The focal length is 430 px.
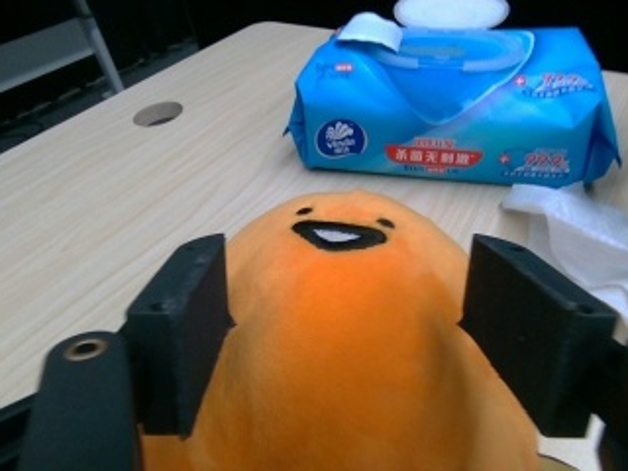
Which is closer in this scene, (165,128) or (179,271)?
(179,271)

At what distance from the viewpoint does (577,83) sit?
255mm

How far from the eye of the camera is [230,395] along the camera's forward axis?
0.088m

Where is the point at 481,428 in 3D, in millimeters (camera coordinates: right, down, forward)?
(35, 40, 88)

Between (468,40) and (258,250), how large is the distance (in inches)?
9.98

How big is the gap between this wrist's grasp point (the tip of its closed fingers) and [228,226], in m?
0.188

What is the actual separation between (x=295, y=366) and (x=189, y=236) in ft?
0.714

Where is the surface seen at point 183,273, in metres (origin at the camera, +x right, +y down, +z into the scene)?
(-0.024, 0.007, 0.079)

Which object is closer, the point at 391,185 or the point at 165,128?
the point at 391,185

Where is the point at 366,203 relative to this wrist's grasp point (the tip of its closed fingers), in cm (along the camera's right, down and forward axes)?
(0.8, -1.8, 2.2)

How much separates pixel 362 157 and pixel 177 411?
0.813 feet

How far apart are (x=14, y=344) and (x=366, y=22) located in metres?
0.301

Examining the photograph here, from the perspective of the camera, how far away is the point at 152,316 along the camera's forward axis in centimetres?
6.5

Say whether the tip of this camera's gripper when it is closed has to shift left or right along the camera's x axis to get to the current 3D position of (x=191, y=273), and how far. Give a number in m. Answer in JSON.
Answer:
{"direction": "left", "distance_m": 0.031}

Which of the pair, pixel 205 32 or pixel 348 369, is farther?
pixel 205 32

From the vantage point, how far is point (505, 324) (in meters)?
0.084

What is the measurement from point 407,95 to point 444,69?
0.091ft

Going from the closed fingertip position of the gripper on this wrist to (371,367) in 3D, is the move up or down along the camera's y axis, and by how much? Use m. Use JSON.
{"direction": "down", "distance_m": 0.019}

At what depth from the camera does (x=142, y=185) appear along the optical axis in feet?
1.094

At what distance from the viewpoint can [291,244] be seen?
0.114 metres

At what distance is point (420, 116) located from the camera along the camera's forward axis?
0.268 m

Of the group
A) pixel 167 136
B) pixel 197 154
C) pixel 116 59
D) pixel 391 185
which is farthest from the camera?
pixel 116 59

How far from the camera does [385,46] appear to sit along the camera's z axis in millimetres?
289

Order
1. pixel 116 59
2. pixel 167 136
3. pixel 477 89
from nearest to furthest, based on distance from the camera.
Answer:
pixel 477 89, pixel 167 136, pixel 116 59

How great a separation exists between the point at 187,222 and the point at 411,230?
211 millimetres

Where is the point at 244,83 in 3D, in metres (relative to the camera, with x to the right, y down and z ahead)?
(-0.074, -0.161, 0.449)

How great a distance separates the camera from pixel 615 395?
0.211 ft
